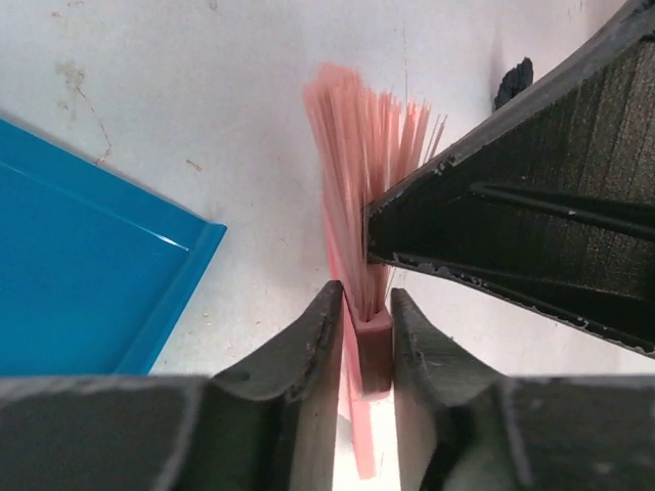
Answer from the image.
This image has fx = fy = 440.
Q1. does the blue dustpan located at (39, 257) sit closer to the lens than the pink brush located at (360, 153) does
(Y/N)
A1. N

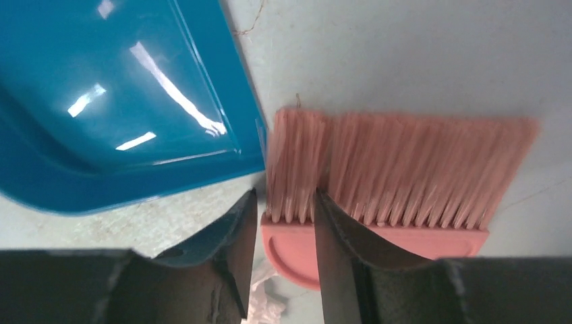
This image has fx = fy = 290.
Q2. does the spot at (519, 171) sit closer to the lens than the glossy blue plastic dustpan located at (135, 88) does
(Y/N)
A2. N

